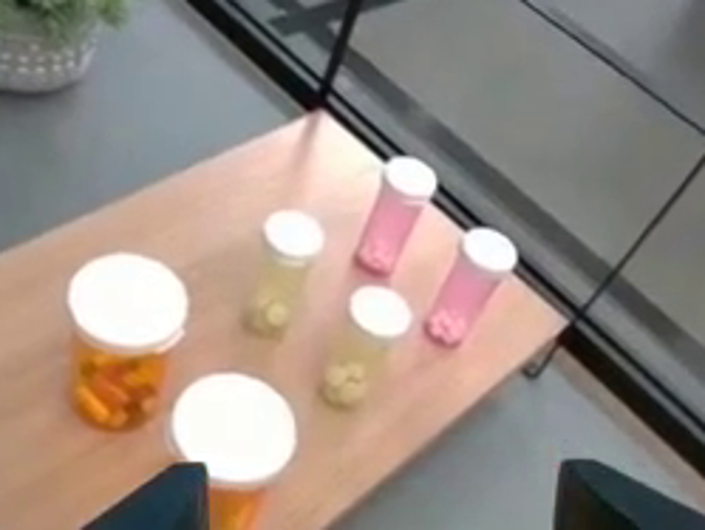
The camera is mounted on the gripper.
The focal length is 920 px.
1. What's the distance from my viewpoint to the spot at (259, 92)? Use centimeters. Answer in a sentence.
The z-distance from the camera to the spot at (259, 92) is 63.4 cm.
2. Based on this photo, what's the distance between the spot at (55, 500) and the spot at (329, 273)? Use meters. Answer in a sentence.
Going straight from the spot at (55, 500) to the spot at (329, 273) covers 0.183 m.
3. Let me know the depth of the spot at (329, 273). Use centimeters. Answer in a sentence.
The spot at (329, 273) appears at a camera distance of 47.6 cm.
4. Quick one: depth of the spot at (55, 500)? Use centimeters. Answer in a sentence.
Looking through the camera, the spot at (55, 500) is about 35.6 cm away.
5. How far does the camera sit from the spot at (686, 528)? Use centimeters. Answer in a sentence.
The distance from the camera to the spot at (686, 528) is 8.4 cm.
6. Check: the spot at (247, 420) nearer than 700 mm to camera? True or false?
true
